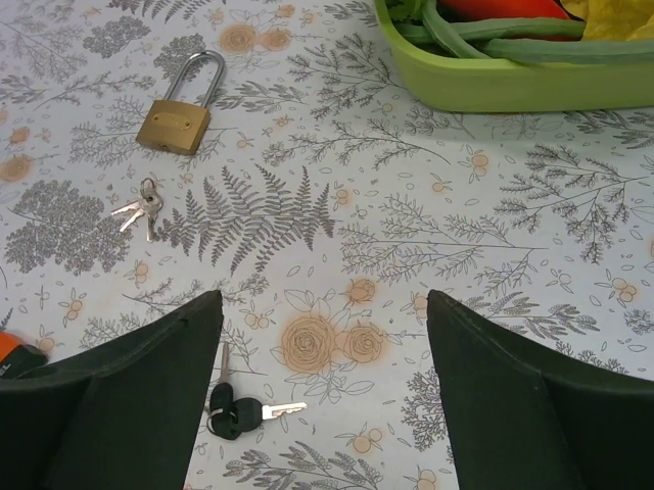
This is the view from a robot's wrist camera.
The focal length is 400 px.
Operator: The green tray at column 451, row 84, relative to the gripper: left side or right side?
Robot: Right
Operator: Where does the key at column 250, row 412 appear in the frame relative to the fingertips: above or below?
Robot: Below
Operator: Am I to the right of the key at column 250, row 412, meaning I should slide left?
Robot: Yes
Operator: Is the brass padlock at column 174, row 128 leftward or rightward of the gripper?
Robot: Left
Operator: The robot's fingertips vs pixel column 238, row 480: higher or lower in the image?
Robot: Higher
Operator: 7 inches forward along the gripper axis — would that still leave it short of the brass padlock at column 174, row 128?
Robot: Yes
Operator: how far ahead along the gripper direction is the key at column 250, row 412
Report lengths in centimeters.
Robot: Approximately 0.9 centimeters
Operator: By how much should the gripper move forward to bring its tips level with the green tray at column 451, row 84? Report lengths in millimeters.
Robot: Approximately 204 millimeters
